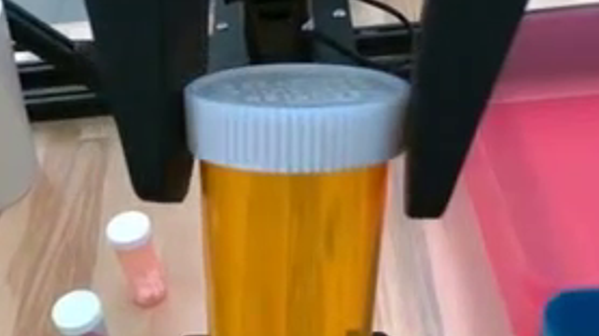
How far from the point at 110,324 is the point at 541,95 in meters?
0.393

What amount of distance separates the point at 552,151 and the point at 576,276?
0.128 meters

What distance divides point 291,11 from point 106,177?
205 mm

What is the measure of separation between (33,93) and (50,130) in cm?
4.0

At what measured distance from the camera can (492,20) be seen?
78mm

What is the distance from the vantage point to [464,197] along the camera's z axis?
0.546 metres

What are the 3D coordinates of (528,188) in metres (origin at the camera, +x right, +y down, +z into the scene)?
(0.156, 0.016, 0.514)

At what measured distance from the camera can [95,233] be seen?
1.726 ft

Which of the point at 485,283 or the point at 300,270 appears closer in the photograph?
the point at 300,270

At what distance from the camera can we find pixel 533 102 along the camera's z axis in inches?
23.71

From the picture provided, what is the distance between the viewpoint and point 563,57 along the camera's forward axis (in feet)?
2.023

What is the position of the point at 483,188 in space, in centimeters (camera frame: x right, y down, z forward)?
(12.2, 1.5, 49.6)

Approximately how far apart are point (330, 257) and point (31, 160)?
53.5 centimetres

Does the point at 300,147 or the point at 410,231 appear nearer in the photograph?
the point at 300,147

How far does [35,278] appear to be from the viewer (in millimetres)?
491

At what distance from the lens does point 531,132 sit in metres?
0.570

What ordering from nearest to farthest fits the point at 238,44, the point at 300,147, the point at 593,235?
the point at 300,147 → the point at 593,235 → the point at 238,44

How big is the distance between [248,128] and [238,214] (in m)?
0.011

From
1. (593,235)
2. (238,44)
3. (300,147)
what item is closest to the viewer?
(300,147)

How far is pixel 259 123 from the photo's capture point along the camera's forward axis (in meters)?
0.076

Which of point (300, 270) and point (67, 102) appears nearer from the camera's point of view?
point (300, 270)

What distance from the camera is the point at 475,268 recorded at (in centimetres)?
48.7

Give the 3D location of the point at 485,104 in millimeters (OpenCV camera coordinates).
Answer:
(20, -7, 81)
